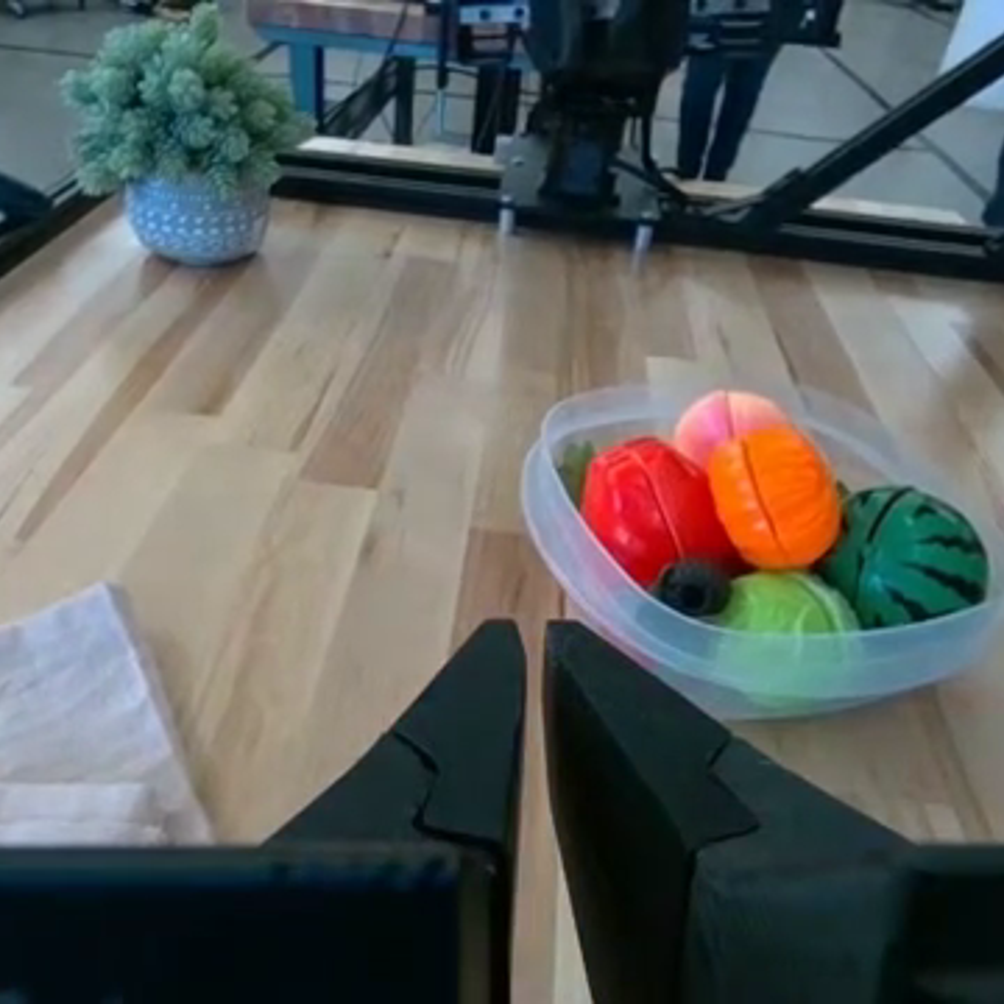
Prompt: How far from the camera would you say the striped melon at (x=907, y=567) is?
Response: Estimated at 31.0 centimeters.

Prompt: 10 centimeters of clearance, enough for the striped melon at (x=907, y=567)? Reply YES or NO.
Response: YES.

